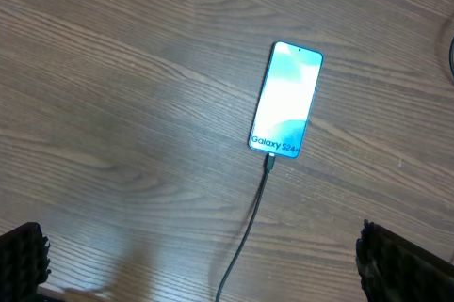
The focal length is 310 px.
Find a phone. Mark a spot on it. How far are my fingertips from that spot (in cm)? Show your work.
Where the fingertips would meet: at (190, 241), depth ≈ 9.5 cm
Phone: at (294, 62), depth ≈ 43.2 cm
Forward = object depth - fingertip depth = 43.2 - 9.5 = 33.7 cm
Right of the fingertips ≈ 14.3 cm
Down from the fingertips ≈ -13.4 cm
Total distance = sqrt(forward^2 + right^2 + down^2) = sqrt(33.7^2 + 14.3^2 + (-13.4)^2) = 39.0 cm
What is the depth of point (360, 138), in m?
0.454
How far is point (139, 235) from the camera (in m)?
0.429
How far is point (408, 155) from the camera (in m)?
0.462
